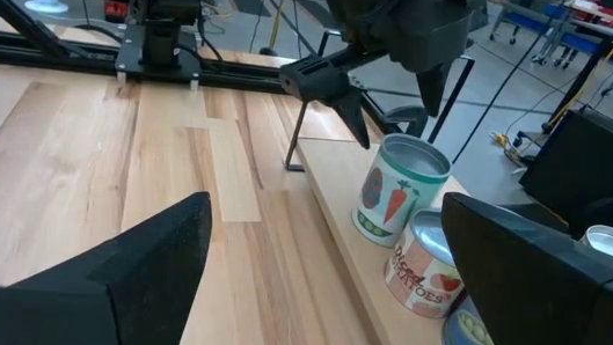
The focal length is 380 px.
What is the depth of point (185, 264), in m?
0.087
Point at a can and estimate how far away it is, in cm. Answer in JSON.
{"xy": [409, 169], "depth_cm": 29.6}
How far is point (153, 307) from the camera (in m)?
0.072
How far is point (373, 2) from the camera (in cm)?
27.8
